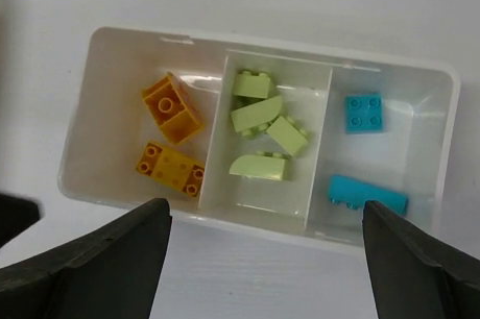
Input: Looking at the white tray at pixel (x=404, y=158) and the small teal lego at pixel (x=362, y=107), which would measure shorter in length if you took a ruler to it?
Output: The small teal lego.
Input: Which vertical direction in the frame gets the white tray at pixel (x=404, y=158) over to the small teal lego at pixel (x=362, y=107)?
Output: Up.
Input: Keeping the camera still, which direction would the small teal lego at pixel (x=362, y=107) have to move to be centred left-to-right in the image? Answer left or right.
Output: Left.
